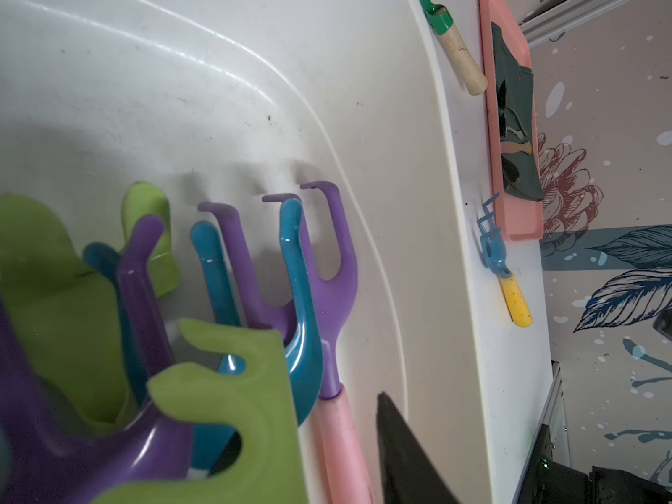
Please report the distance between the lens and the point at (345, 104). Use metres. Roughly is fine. 0.14
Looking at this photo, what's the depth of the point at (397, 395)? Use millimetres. 167
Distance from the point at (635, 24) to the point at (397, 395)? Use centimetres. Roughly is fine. 80
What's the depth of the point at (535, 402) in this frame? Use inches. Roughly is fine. 21
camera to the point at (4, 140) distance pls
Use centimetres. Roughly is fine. 8
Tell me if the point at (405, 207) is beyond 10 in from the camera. no
